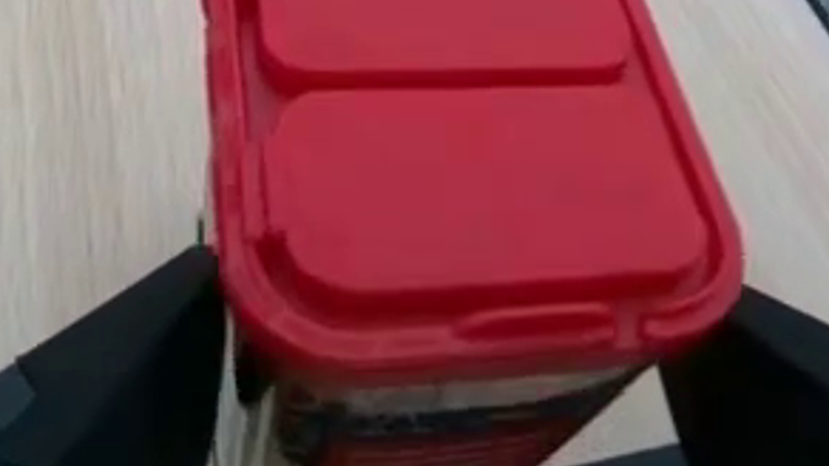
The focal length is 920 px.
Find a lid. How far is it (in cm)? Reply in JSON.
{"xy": [472, 214], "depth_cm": 7.6}
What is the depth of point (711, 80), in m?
0.200
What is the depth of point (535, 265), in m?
0.075
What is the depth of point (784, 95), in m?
0.201
